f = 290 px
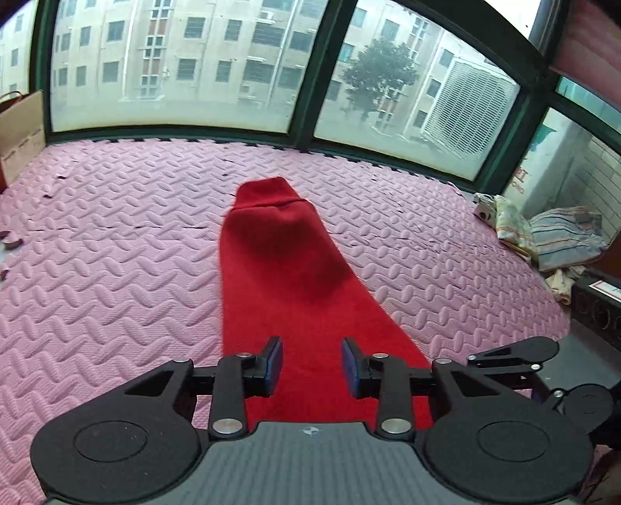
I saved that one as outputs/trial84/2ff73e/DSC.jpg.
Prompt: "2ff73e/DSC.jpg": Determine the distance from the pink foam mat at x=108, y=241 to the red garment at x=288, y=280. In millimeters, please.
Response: 206 mm

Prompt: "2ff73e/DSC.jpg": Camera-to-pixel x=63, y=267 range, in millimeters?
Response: 215 mm

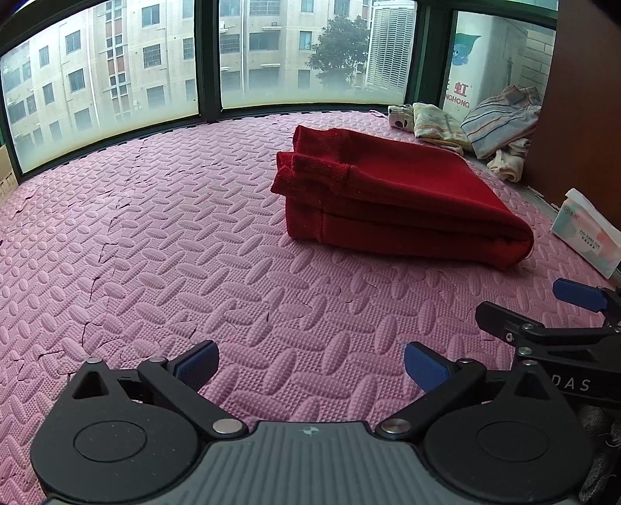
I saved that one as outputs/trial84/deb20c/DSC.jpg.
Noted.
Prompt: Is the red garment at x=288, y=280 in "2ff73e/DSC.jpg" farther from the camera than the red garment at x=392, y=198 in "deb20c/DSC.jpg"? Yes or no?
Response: Yes

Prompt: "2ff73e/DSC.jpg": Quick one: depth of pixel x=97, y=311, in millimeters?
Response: 199 mm

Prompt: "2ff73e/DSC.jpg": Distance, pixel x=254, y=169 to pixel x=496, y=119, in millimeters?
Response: 737 mm

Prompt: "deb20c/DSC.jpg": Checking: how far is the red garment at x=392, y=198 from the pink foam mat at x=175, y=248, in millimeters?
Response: 203 mm

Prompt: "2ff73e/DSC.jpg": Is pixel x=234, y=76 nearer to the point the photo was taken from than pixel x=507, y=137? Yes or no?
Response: Yes

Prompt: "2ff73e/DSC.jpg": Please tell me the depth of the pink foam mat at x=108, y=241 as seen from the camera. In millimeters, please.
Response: 259 mm

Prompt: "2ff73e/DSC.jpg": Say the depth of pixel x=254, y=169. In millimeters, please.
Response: 450 mm

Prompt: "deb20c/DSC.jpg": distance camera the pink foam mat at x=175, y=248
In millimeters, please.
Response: 256 mm

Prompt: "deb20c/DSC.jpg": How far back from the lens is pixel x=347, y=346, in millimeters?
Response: 185 mm

